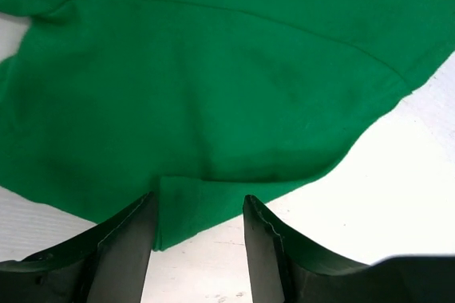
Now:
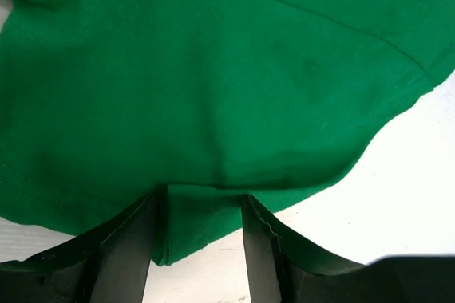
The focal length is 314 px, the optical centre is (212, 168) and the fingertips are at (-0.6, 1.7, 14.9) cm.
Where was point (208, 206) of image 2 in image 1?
[197, 196]
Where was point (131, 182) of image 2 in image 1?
[128, 171]
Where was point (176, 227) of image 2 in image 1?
[168, 215]
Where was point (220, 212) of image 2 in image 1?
[209, 202]
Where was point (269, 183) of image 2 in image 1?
[256, 178]
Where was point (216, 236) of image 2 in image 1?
[207, 225]
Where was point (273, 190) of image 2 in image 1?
[259, 183]
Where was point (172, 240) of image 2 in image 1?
[164, 226]
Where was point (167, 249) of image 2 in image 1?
[160, 234]
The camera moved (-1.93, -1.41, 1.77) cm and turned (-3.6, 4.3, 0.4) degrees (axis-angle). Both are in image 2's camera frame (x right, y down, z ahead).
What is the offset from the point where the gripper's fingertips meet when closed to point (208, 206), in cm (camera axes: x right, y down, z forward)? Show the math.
Match in image 1: (197, 196)
Lens distortion: small
Corrected for the turn = (197, 196) rotated by (3.6, -4.3, -0.4) degrees = (173, 176)
Shift in x = 173 - 208 = -35 px
Pixels from centre = 173 - 212 = -39 px
Depth = (focal length * move right - pixels from centre * move ahead) / shift = (314 * (-1.93) - (-39) * 1.77) / (-35) = (-606.02 - (-69.03)) / (-35) = -536.99 / (-35) = 15.3 cm
Right of the camera = (x - centre x) * depth / focal length = (208 - 212) * 15.3 / 314 = -0.2 cm
Down from the camera = (y - centre y) * depth / focal length = (206 - 168) * 15.3 / 314 = 1.9 cm
From the fingertips = (right, down, depth) - fingertips = (-0.2, 1.9, 15.3) - (-0.6, 1.7, 14.9) = (0.4, 0.2, 0.4) cm
Between the fingers? yes
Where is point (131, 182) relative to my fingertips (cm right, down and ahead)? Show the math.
Match in image 1: (128, 171)
Lens distortion: small
Corrected for the turn = (128, 171) rotated by (3.6, -4.3, -0.4) degrees = (102, 152)
Shift in y = 152 - 182 = -30 px
Pixels from centre = 152 - 168 = -16 px
Depth = (focal length * move down - pixels from centre * move ahead) / shift = (314 * (-1.41) - (-16) * 1.77) / (-30) = (-442.74 - (-28.32)) / (-30) = -414.42 / (-30) = 13.8 cm
Right of the camera = (x - centre x) * depth / focal length = (131 - 212) * 13.8 / 314 = -3.6 cm
Down from the camera = (y - centre y) * depth / focal length = (182 - 168) * 13.8 / 314 = 0.6 cm
From the fingertips = (right, down, depth) - fingertips = (-3.6, 0.6, 13.8) - (-0.6, 1.7, 14.9) = (-3.0, -1.1, -1.1) cm
Between the fingers? maybe
